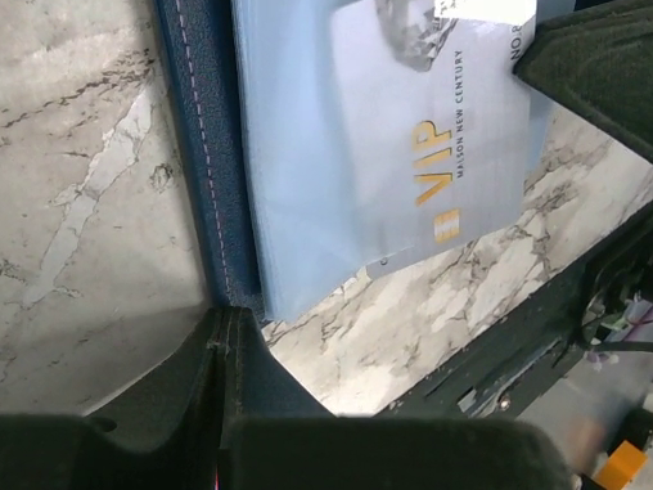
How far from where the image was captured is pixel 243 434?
0.108 ft

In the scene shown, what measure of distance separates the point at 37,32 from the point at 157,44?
0.023 m

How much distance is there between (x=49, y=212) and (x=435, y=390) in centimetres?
22.8

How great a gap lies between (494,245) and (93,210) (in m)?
0.197

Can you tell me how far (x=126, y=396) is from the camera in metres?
0.083

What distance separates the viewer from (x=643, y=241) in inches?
16.49

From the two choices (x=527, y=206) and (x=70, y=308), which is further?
(x=527, y=206)

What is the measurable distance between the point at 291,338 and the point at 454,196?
6.7 cm

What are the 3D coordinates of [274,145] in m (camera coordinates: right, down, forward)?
(-0.012, -0.022, 0.124)

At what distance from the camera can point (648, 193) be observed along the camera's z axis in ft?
1.347

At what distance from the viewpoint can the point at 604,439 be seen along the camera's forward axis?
76.9 cm

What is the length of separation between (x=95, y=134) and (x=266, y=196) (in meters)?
0.041

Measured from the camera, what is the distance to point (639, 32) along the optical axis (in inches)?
5.61

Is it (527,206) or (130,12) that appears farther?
(527,206)

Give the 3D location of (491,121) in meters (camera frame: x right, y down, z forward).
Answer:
(0.045, -0.035, 0.163)

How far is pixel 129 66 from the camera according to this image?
0.339 feet

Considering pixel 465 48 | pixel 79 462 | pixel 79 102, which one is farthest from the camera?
pixel 465 48

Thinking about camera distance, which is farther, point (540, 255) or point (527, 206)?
point (540, 255)

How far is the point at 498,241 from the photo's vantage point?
0.868 ft

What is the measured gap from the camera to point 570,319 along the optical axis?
0.402 metres

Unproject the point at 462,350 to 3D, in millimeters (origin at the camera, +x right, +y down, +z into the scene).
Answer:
(67, 53, 291)

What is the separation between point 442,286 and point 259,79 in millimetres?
154

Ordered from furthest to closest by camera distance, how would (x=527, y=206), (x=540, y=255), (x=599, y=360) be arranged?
(x=599, y=360), (x=540, y=255), (x=527, y=206)
